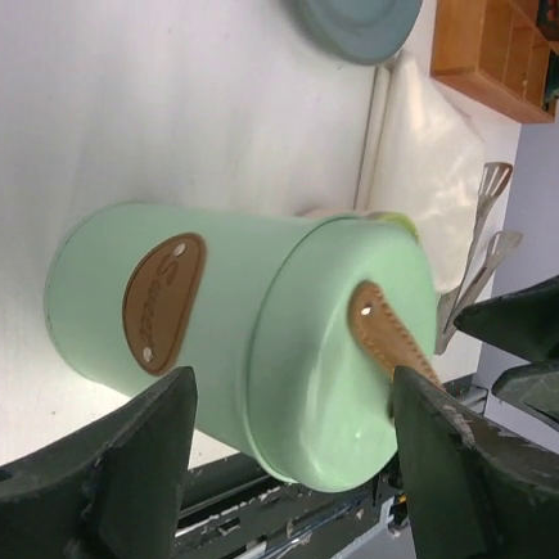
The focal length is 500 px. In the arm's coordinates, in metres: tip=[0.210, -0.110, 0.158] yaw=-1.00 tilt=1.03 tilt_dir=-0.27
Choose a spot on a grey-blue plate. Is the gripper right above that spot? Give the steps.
Grey-blue plate: at (364, 31)
Spot straight below the gripper: (229, 353)
Gap right in the image ≈ 0.261 m
Gap up in the image ≈ 0.162 m
Image right, in the arm's axes = (cos(yaw), sin(yaw)) = (cos(-1.00), sin(-1.00)) = (0.540, -0.841)
Image up, in the arm's axes = (-sin(yaw), cos(yaw)) = (0.841, 0.540)
Move = gap right * image right + gap up * image up = 0.261 * (0.540, -0.841) + 0.162 * (0.841, 0.540) = (0.277, -0.132) m
Goal = tip + move = (0.210, -0.110) + (0.277, -0.132) = (0.487, -0.242) m
Length of the move = sqrt(0.277^2 + (-0.132)^2) = 0.307 m
Lined up (within 0.02 m)? 0.307 >= 0.02, so no
